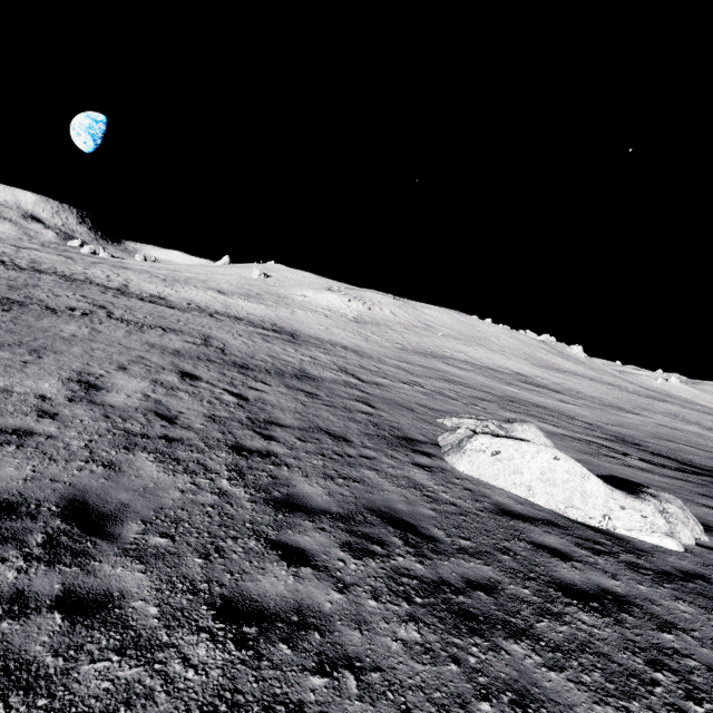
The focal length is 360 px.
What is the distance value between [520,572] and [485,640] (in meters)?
1.65

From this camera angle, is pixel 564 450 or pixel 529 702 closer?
pixel 529 702

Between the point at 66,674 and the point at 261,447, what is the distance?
501 centimetres

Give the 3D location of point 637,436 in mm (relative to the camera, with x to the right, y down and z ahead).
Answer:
(17162, 4860, 21750)

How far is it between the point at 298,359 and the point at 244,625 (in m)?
17.0

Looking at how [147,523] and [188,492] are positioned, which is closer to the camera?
[147,523]

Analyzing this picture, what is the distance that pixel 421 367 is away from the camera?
3066cm

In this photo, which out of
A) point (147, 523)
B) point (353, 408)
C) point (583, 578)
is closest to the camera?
point (147, 523)

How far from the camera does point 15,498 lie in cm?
423

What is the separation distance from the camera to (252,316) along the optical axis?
3722 centimetres

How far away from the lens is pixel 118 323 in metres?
17.5

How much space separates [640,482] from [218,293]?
1903 inches

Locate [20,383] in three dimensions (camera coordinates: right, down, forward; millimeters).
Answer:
(-7515, 611, 7977)

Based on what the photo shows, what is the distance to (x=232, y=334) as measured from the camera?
22.8 meters

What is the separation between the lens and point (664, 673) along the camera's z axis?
348 cm

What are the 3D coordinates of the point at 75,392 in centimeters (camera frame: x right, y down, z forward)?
(-647, 83, 820)

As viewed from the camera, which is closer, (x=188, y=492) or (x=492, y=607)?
(x=492, y=607)

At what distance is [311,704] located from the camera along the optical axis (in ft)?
8.31

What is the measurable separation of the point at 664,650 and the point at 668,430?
3307 centimetres

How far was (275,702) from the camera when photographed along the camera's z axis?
2.50 meters

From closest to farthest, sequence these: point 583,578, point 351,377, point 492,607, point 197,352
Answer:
point 492,607
point 583,578
point 197,352
point 351,377

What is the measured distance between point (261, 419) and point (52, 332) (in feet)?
31.9

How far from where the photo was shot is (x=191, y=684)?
2.51 m
